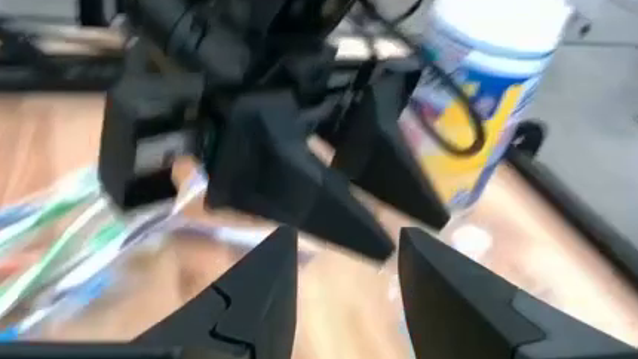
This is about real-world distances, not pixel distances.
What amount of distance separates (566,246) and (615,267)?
4.6 cm

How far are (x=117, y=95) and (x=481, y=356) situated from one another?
0.465 ft

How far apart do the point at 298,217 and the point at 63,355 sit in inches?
6.23

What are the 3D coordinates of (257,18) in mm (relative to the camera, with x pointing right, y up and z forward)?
(-26, 69, 203)

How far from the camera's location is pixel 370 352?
351mm

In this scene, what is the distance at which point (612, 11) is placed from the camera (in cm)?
506.8

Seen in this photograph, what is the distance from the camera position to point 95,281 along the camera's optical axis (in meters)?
0.331

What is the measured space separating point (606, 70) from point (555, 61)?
40.4 centimetres

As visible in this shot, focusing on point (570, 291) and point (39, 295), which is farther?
point (570, 291)

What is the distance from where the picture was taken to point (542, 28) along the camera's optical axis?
14.49 inches

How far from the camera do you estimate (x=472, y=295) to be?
0.072 meters

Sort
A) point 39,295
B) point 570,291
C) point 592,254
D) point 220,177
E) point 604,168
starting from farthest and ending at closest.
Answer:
point 604,168 > point 592,254 > point 570,291 > point 39,295 > point 220,177

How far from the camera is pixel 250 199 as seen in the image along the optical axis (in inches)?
7.91

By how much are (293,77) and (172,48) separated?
0.061 meters

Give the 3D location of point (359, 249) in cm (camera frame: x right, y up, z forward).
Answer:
(1.6, -2.7, 18.8)

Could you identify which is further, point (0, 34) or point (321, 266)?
point (0, 34)

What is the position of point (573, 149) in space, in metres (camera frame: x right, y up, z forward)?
(1.319, 0.160, 2.537)

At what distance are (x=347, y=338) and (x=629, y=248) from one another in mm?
311

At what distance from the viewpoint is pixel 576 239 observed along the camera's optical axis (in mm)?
502

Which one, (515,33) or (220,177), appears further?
(515,33)

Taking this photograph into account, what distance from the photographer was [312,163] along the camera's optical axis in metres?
0.187

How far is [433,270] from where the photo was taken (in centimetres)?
8.2

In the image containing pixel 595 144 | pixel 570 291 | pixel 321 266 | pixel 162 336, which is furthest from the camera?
pixel 595 144
